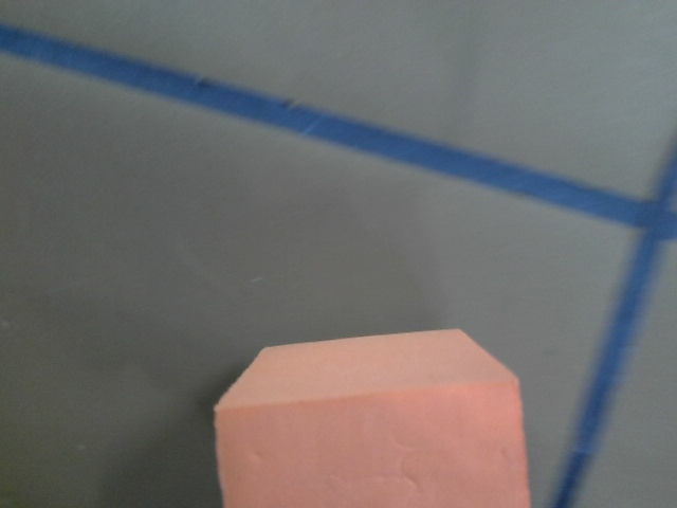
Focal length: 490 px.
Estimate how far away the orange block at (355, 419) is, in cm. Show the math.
True span ~ 6.3 cm
Opposite edges: (216, 419), (522, 419)
Apparent span = 522 - 216 = 306 px
Depth = focal length * true span / apparent span = 490 * 6.3 / 306 = 10.1 cm
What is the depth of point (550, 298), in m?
0.170
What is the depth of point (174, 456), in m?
0.176
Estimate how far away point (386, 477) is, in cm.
10.1
